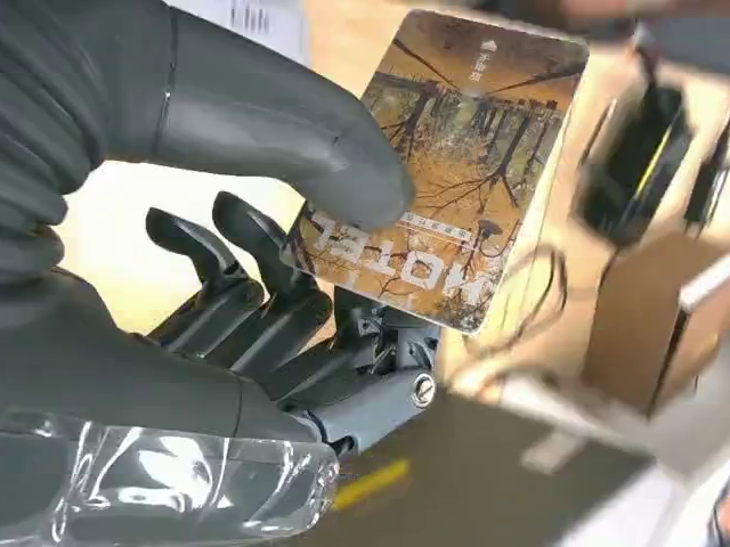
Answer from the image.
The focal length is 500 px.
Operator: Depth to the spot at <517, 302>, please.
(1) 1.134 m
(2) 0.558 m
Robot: (2) 0.558 m
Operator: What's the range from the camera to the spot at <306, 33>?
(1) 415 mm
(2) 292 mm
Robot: (2) 292 mm
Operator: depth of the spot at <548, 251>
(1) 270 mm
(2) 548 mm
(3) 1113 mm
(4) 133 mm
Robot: (2) 548 mm
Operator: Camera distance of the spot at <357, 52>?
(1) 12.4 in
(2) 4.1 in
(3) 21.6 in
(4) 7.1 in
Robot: (1) 12.4 in
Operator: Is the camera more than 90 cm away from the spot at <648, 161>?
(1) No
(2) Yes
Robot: (1) No
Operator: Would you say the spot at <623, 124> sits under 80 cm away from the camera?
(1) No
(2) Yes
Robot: (2) Yes
